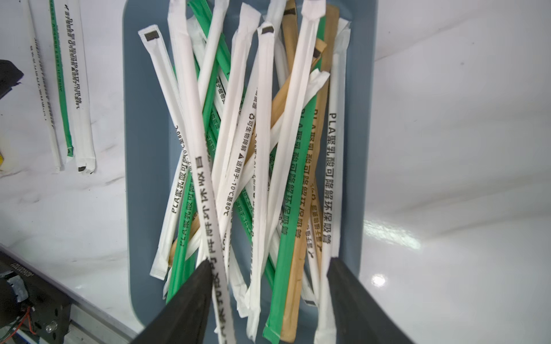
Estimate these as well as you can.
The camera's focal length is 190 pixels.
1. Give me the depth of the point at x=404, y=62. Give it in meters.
Approx. 0.138 m
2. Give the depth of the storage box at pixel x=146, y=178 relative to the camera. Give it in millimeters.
Approx. 172 mm
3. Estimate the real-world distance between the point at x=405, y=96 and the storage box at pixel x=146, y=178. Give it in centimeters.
Approx. 21.8 cm
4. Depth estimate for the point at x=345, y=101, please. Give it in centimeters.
Approx. 14.7 cm
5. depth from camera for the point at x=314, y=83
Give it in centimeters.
Approx. 13.3 cm
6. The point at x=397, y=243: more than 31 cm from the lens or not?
No
